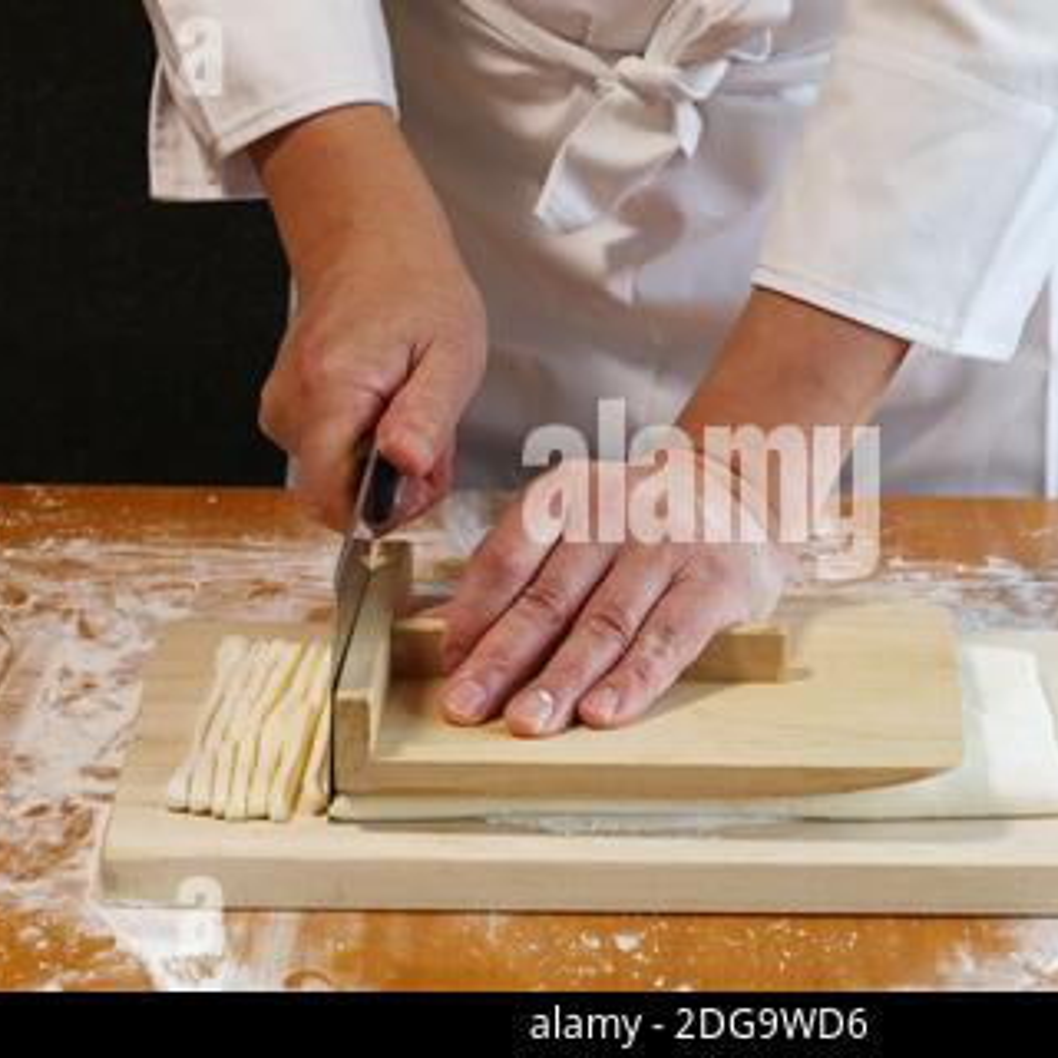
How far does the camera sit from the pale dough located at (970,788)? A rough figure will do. 5 feet
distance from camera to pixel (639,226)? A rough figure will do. 7 feet
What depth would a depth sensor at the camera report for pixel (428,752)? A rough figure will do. 5 feet
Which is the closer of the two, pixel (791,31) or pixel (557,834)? pixel (557,834)
